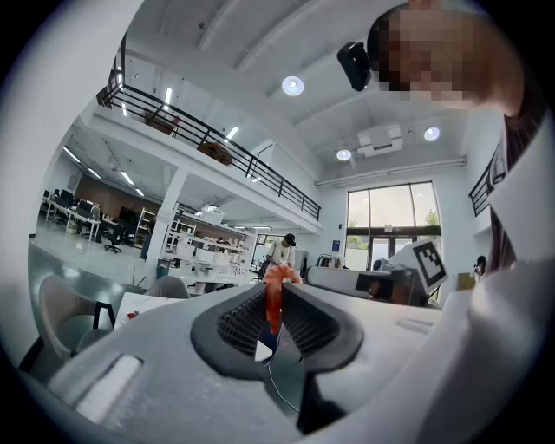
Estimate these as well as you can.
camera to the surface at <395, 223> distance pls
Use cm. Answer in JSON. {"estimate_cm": 375.4}
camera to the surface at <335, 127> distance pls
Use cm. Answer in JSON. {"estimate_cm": 383.0}
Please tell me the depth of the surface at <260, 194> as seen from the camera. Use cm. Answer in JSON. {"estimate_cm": 333.4}
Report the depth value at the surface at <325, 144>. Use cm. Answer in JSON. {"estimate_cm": 466.2}
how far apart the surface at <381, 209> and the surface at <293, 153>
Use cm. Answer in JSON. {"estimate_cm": 403.0}
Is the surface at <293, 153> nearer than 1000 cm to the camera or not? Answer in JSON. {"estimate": true}
